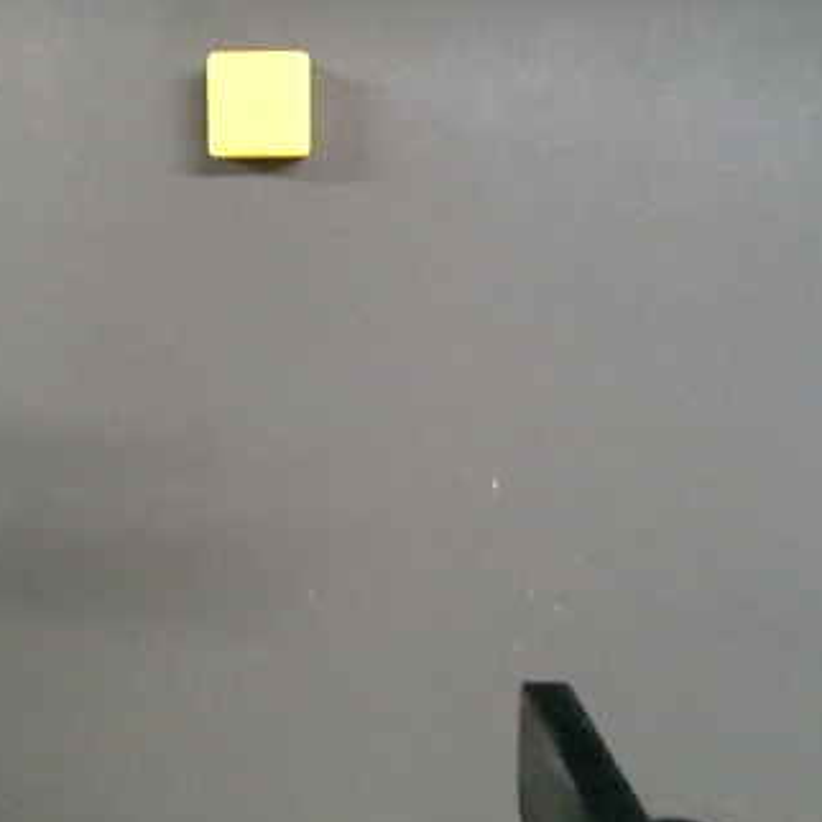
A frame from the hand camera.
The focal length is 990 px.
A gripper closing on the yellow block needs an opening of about 5.0 cm.
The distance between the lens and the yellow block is 48.1 cm.
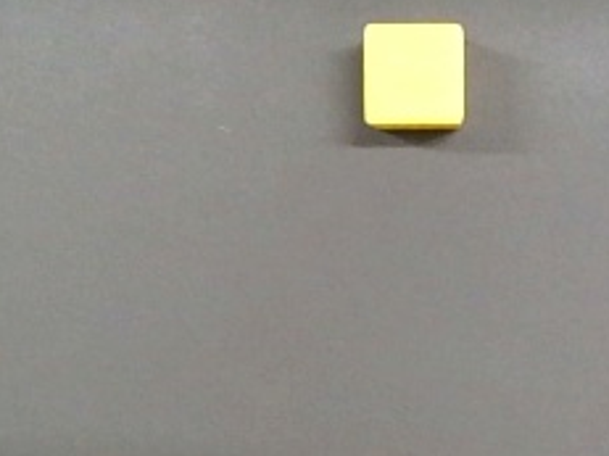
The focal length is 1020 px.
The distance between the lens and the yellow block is 51.2 cm.
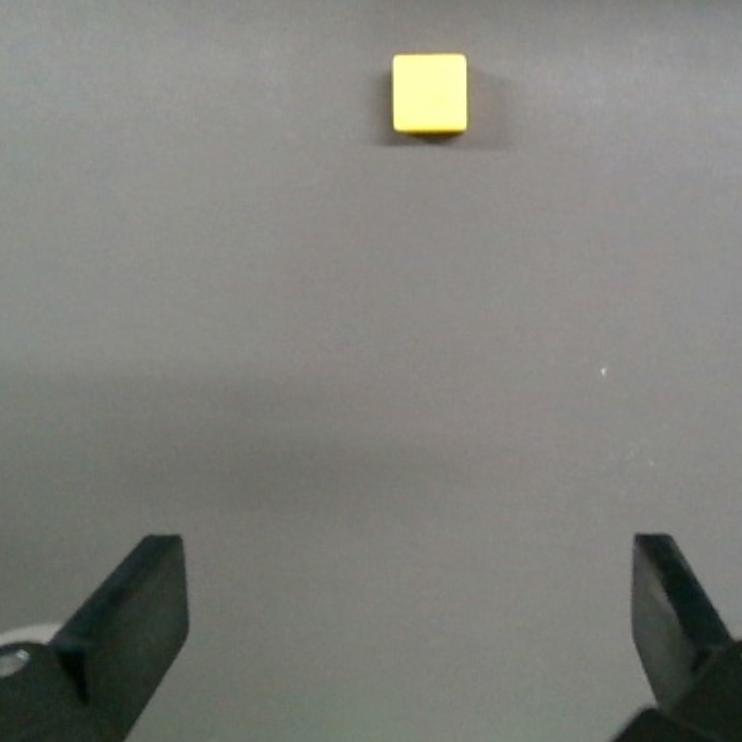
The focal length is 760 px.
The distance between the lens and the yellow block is 51.7 cm.
